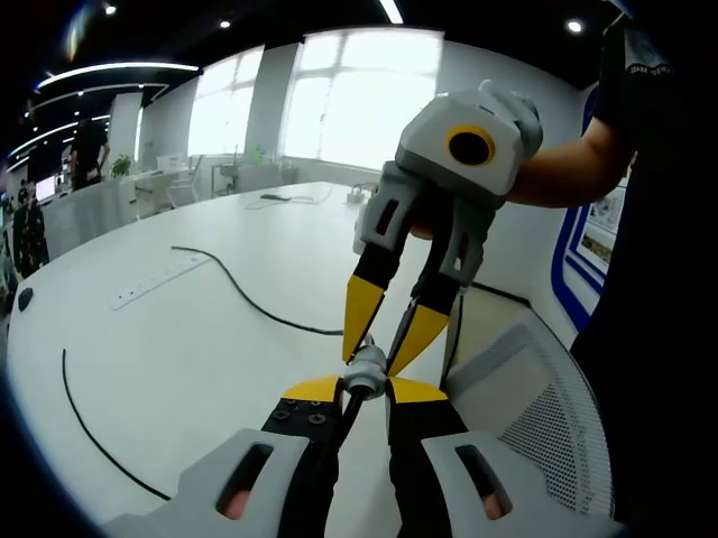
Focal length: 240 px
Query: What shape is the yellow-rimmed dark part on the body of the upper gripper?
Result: It is round.
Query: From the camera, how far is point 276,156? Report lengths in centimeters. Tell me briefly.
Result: Around 266.3 cm.
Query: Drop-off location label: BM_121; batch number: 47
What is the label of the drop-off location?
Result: The drop-off location label is BM_121.
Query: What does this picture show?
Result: Two grippers with yellow tips meet at a small grey fitting on a dark cable, above a white table in a bright office.
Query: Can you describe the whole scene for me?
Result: A wide-angle view shows two grey and black grippers with yellow tips working on a small grey fitting over a white table. Dark cables and a white power strip lie on the table, and a mesh-sided container sits at the right. Behind it is an office with large bright windows, desks and a dark ceiling with strip lights.
